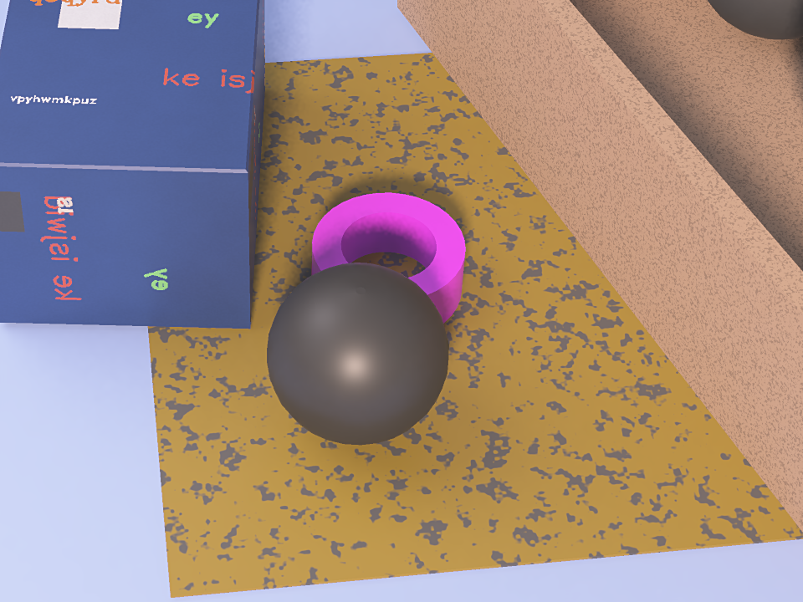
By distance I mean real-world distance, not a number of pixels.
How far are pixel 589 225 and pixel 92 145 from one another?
0.176 meters

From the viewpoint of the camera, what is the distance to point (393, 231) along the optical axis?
0.716 metres

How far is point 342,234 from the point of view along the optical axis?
2.301 feet

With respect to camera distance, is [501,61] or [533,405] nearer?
[533,405]

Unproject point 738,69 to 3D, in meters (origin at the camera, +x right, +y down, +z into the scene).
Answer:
(0.128, -0.088, 0.794)

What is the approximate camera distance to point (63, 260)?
2.202 ft

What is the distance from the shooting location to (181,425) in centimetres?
66.6

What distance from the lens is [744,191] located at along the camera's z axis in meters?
0.748

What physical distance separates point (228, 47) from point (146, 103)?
0.124 ft

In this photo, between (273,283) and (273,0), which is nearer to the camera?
(273,283)

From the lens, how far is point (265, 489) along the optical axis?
650mm

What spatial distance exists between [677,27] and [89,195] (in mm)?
269

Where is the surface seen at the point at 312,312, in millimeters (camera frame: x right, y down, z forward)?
(-27, 3, 631)

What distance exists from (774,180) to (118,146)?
0.803 ft

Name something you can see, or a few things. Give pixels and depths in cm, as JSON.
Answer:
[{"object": "ball", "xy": [357, 354], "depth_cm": 62.3}]

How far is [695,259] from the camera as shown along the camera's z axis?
0.657 metres

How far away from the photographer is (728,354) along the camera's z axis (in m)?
0.656

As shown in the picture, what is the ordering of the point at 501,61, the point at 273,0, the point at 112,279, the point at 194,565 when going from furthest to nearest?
the point at 273,0 → the point at 501,61 → the point at 112,279 → the point at 194,565
